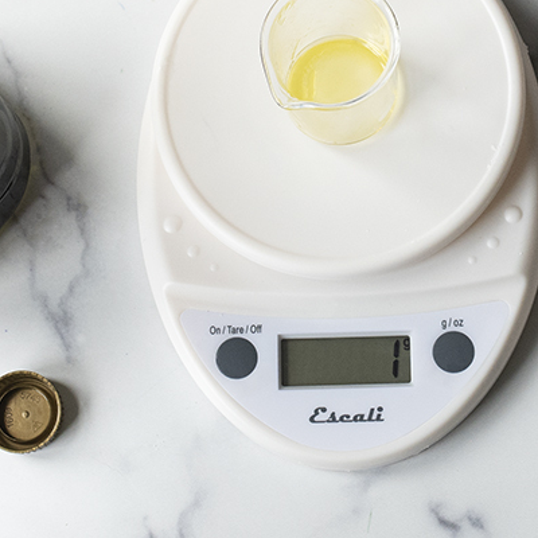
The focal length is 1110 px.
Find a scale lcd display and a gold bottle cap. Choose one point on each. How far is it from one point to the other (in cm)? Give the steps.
Scale lcd display: at (344, 361), depth: about 40.9 cm
Gold bottle cap: at (20, 412), depth: about 43.2 cm
Offset across the image: about 12.3 cm
Depth offset = 43.2 - 40.9 = 2.3 cm
Distance = sqrt(offset across the image^2 + depth offset^2) = sqrt(12.3^2 + 2.3^2) = 12.5 cm
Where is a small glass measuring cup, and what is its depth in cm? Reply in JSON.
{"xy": [332, 58], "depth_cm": 42.2}
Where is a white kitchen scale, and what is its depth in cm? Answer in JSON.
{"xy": [343, 226], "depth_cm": 39.6}
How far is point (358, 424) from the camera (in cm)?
40.5
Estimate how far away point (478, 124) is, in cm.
39.4
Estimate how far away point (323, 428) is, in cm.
40.6
